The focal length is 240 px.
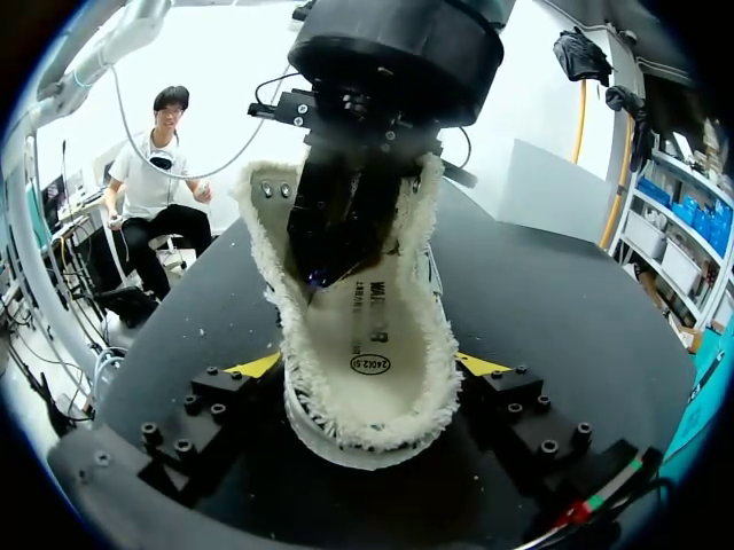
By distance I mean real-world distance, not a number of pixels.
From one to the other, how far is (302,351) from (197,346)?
9.8 centimetres

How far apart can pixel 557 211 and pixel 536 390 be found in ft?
1.38

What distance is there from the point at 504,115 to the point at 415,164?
1511 millimetres

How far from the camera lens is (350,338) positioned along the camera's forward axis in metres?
0.12

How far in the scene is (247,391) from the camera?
67mm

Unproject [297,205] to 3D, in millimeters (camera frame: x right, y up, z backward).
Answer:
(-42, 39, -131)

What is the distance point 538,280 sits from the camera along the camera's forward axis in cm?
21.4

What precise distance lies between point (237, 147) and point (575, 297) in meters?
1.85

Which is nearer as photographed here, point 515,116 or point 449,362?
point 449,362

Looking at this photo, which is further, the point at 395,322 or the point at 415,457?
the point at 395,322

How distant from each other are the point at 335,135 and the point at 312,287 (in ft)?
0.30

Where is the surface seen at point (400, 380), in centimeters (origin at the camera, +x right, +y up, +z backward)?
(1.3, -4.5, -9.3)

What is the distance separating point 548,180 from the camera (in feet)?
0.98

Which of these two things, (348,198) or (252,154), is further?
(252,154)

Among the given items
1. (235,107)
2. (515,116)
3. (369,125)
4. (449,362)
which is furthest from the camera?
(235,107)

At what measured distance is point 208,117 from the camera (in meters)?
1.17

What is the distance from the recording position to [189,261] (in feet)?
4.82

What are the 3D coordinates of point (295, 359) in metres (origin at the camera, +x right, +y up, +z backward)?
(-0.025, -0.029, -0.075)

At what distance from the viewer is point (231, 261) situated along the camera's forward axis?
20.2 cm

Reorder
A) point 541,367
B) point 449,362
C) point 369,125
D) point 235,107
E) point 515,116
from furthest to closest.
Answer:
point 235,107
point 515,116
point 541,367
point 369,125
point 449,362

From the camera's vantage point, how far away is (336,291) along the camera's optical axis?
0.15 meters

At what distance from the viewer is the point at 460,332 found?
0.15 m

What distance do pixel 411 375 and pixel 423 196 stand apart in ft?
0.27
